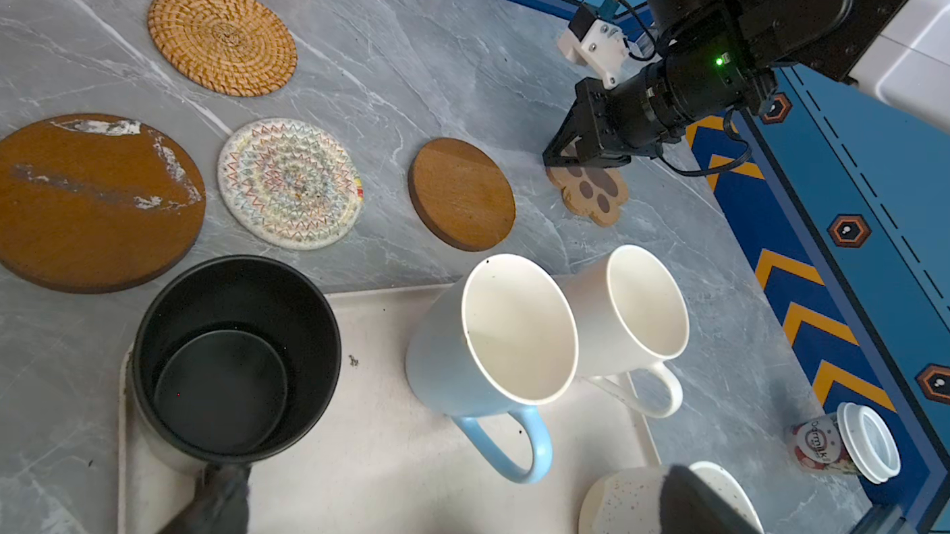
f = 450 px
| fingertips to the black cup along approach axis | 15 cm |
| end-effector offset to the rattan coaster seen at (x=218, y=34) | left 19 cm, then up 6 cm, then forward 34 cm |
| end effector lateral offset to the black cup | left 13 cm |
